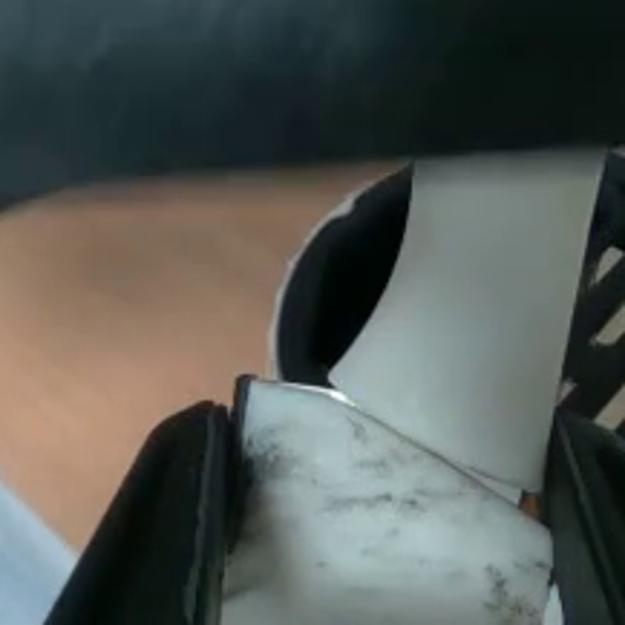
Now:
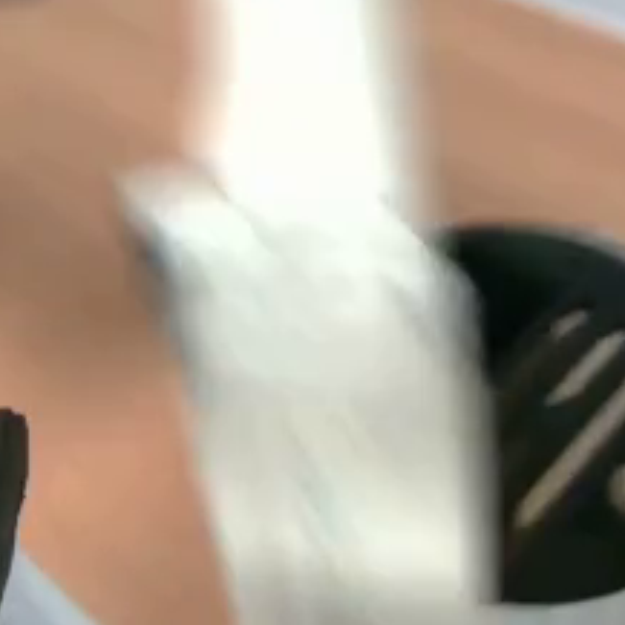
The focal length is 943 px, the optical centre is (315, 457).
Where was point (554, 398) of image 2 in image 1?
[594, 345]
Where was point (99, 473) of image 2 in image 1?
[94, 413]
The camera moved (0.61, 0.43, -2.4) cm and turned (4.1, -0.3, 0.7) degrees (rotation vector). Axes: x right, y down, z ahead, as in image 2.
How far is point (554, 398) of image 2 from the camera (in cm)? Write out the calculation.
Match in image 1: (594, 345)
Lens distortion: small
Corrected for the turn = (594, 345) rotated by (-4.1, 0.3, -0.7) degrees = (597, 409)
Parallax in x = 597 - 554 = 43 px
Pixels from centre = 597 - 315 = 282 px
Depth = (focal length × move right - pixels from centre × move ahead) / parallax = (943 × 0.61 - 282 × (-2.4)) / 43 = (575.23 - (-676.8)) / 43 = 1252.03 / 43 = 29.1 cm
